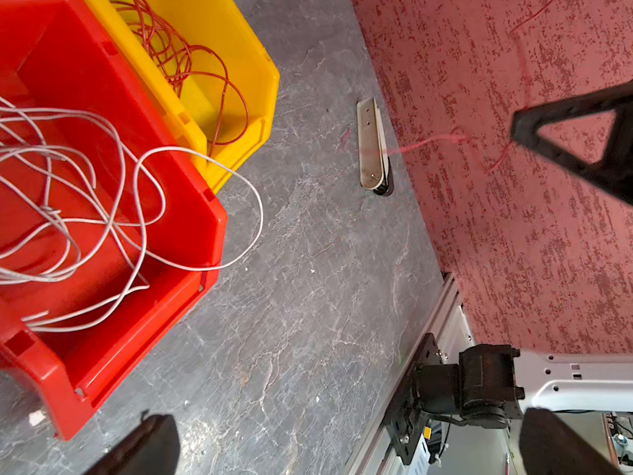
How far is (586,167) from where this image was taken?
201mm

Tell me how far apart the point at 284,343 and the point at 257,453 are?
8.8 centimetres

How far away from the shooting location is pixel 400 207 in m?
0.648

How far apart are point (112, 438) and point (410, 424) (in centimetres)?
36.9

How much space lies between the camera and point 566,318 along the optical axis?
0.691m

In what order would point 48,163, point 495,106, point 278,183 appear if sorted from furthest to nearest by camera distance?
1. point 495,106
2. point 278,183
3. point 48,163

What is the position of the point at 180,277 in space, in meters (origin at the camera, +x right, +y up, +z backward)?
(-0.088, -0.024, -0.250)

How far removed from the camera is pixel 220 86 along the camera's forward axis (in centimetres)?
33.6

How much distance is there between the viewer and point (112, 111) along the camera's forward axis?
21.8 centimetres

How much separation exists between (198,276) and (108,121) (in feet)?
0.341

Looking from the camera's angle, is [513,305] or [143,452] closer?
[143,452]

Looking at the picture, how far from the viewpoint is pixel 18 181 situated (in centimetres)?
22.6

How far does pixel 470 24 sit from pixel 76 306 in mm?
705

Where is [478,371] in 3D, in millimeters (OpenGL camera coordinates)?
(208, -159, -452)

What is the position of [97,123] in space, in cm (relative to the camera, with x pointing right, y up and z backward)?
(-12.7, 6.3, -22.2)

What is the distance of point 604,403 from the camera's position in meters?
0.372

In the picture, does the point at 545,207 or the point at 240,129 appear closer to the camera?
the point at 240,129

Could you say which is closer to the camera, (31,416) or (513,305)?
(31,416)

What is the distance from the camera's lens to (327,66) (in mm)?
549

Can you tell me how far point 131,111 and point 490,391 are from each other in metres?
0.452

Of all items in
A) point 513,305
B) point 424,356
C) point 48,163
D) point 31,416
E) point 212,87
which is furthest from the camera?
point 513,305

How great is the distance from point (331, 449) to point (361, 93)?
1.660ft

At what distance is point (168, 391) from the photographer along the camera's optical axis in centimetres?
27.0
